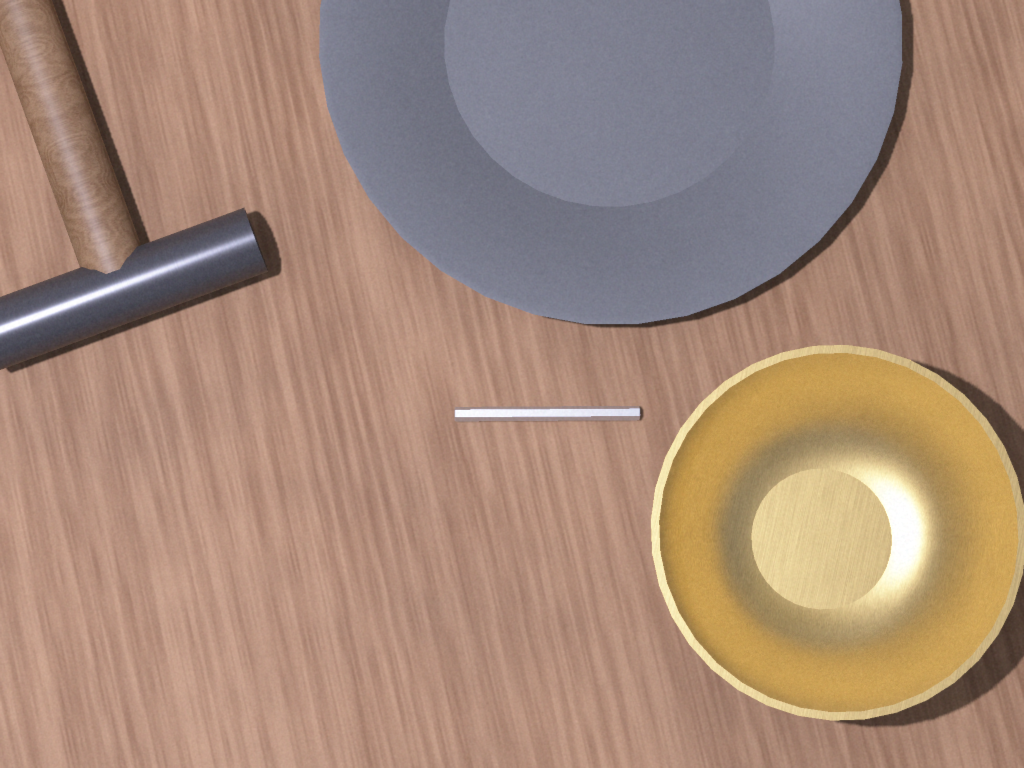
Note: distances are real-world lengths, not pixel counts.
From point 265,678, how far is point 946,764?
264 mm

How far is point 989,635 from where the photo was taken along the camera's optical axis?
934 mm

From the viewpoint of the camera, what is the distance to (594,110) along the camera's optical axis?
1.00m

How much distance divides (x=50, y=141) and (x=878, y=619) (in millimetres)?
368

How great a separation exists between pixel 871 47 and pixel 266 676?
339 mm

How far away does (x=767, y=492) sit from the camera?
98.8 centimetres

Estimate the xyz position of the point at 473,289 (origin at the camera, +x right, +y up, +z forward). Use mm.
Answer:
(-15, 36, 983)

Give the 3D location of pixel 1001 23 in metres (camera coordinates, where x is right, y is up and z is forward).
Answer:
(0.195, 0.143, 1.015)

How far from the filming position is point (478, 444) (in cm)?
99.3

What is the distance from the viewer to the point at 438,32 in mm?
1008

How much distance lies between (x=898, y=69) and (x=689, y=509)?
19.1 cm

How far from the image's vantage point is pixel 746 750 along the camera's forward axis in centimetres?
98.0

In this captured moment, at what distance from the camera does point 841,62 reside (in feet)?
3.28

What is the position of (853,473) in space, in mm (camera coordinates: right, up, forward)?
(132, -35, 989)

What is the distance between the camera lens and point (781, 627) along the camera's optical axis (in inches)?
38.57

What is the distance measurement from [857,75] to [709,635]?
0.746 ft

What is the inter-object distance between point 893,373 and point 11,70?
35.9cm

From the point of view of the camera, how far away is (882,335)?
3.280 ft
